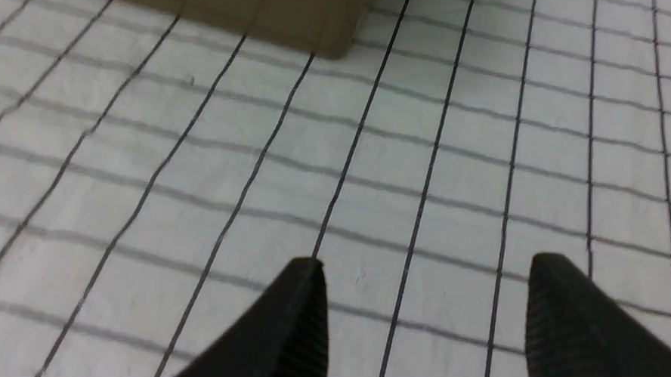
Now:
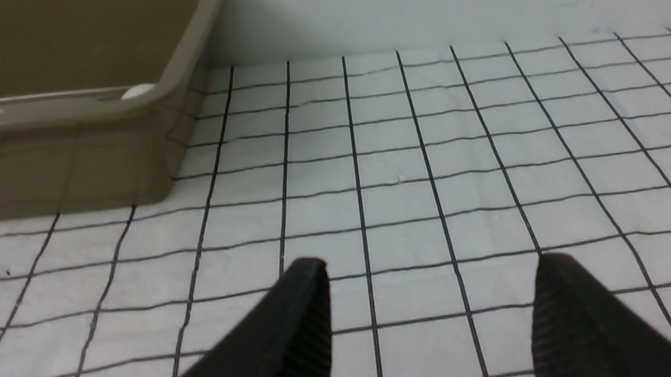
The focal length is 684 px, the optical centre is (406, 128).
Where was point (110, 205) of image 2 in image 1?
[292, 45]
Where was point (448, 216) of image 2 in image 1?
[596, 185]
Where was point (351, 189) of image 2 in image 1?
[511, 118]
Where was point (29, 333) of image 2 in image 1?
[201, 151]
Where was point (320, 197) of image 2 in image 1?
[479, 115]
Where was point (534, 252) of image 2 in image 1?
[670, 258]
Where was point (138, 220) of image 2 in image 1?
[313, 71]
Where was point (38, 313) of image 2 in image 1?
[212, 133]
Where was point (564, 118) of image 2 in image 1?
out of view
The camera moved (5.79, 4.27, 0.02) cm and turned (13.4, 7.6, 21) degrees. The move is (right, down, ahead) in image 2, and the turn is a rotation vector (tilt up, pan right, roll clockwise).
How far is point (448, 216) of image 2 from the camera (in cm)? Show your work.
In image 1: (596, 185)
Lens distortion: small
Corrected for the turn = (596, 185) rotated by (-13.4, -7.6, -21) degrees = (545, 287)
Disparity in x = 545 - 448 = 97 px
Pixels from centre = 545 - 406 = 139 px
Depth = (focal length · move right - pixels from centre · move ahead) / disparity = (684 · 5.79 - 139 · 0.02) / 97 = (3960.36 - 2.78) / 97 = 3957.58 / 97 = 40.8 cm
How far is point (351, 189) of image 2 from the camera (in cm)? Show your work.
In image 1: (511, 118)
Lens distortion: small
Corrected for the turn = (511, 118) rotated by (-13.4, -7.6, -21) degrees = (441, 255)
Disparity in x = 441 - 351 = 90 px
Pixels from centre = 441 - 406 = 35 px
Depth = (focal length · move right - pixels from centre · move ahead) / disparity = (684 · 5.79 - 35 · 0.02) / 90 = (3960.36 - 0.7) / 90 = 3959.66 / 90 = 44.0 cm
